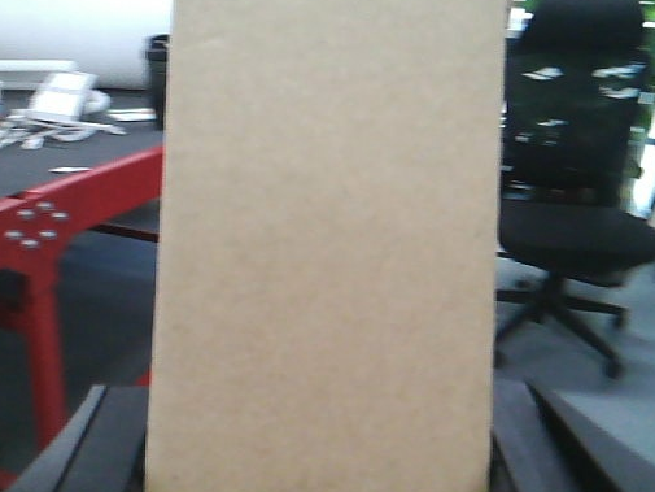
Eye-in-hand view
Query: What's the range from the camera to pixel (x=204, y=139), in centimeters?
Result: Around 9.0 cm.
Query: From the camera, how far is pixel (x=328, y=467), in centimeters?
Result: Around 9.3 cm.
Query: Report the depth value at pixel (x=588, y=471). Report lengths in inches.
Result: Around 3.3 in.
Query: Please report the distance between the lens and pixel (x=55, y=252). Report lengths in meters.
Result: Around 0.983 m.
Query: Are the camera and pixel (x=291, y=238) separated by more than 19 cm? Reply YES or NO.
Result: NO.
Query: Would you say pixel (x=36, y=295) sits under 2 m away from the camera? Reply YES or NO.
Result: YES.
